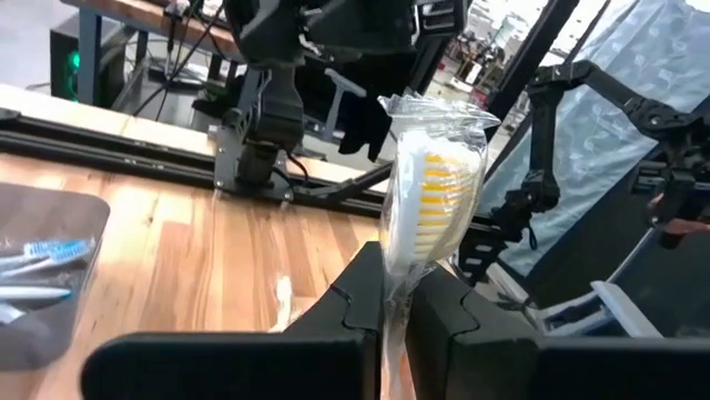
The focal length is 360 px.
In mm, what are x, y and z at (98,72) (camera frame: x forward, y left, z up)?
(1353, 987, 495)

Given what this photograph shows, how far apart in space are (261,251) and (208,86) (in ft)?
6.841

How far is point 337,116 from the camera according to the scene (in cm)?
224.9

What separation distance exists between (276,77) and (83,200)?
0.973ft

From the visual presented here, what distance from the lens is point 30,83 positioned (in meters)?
2.113

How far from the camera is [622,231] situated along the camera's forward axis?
6.290 ft

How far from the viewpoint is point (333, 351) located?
3.5 centimetres

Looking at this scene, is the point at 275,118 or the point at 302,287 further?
the point at 275,118

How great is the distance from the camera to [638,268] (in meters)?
1.788

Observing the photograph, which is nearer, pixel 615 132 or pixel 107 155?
pixel 107 155

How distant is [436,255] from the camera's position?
3.13 inches

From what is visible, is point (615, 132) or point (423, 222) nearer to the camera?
point (423, 222)

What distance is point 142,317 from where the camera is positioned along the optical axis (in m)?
0.358

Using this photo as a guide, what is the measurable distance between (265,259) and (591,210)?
7.033 feet

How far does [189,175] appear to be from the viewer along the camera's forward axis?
1.808ft

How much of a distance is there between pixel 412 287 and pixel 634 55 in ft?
8.283

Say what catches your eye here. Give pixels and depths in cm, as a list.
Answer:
- wrapped toothbrush (427, 193): 7.7 cm

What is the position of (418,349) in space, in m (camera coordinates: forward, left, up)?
(0.077, -0.013, -0.031)
